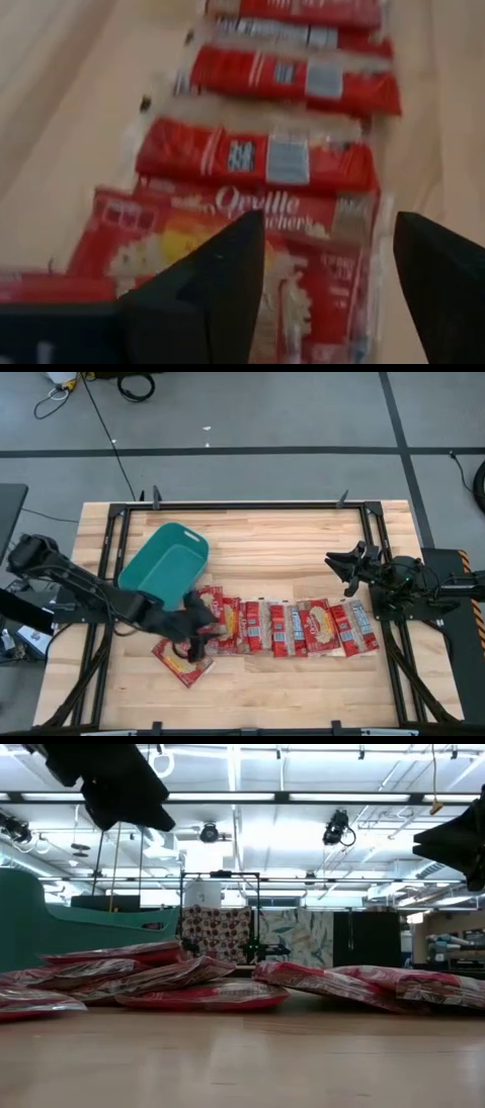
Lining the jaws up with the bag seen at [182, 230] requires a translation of 78 millimeters to the left and 63 millimeters down.
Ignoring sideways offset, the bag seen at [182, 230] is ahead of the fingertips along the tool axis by 109 millimeters.
